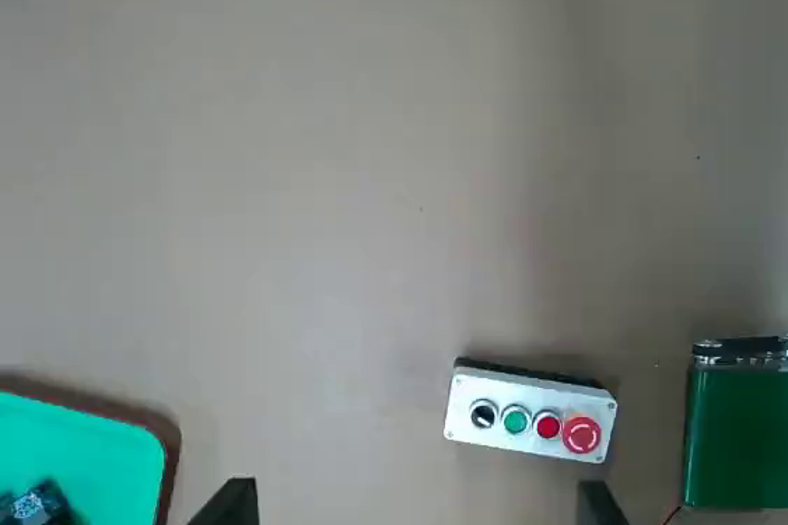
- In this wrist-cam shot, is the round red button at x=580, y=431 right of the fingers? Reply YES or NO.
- YES.
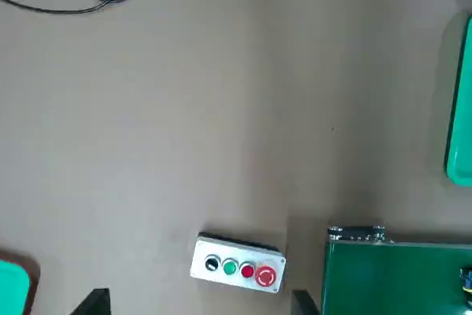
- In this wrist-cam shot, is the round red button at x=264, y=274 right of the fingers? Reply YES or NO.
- YES.
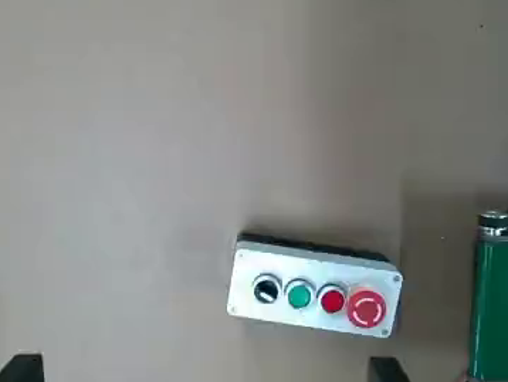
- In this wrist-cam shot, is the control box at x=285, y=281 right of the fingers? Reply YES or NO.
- YES.
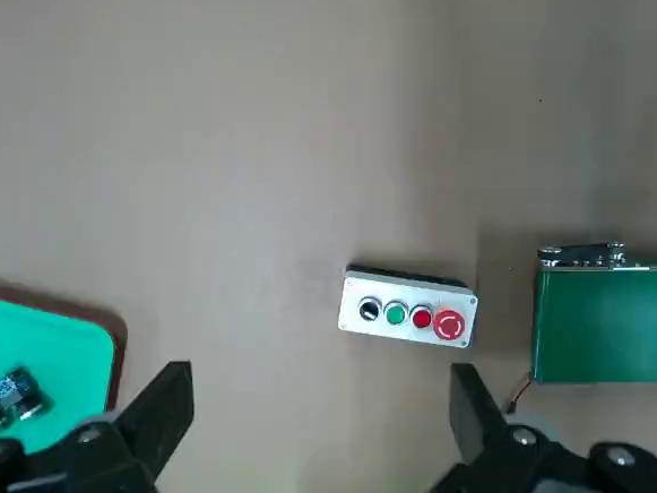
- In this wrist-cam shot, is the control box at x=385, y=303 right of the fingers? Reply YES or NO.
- YES.
